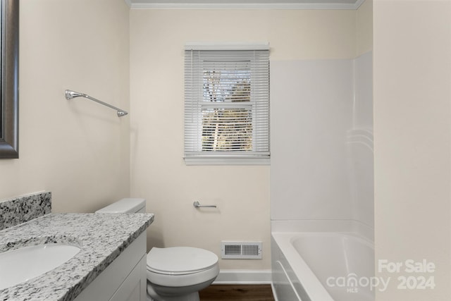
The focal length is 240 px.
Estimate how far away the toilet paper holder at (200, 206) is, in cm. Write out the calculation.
Edge pixels: (192, 205), (216, 205)
Real size ~ 21.1 cm
Size in the image = 216 - 192 = 24 px
Distance = focal length * real size / size in the image = 240 * 21.1 / 24 = 211.0 cm
